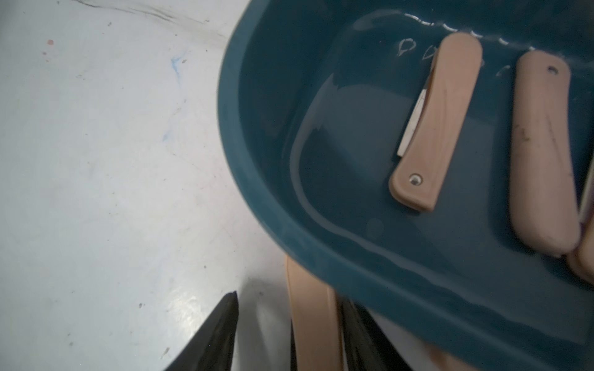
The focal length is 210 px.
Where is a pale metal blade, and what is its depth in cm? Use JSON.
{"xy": [412, 128], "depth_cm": 10.8}
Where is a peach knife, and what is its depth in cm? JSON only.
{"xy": [313, 321], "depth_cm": 8.6}
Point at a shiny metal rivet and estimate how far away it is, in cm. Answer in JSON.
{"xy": [415, 180], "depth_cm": 9.8}
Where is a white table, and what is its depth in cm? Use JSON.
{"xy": [96, 160], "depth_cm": 12.5}
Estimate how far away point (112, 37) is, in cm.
15.1
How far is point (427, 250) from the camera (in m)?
0.097
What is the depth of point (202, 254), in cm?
10.7
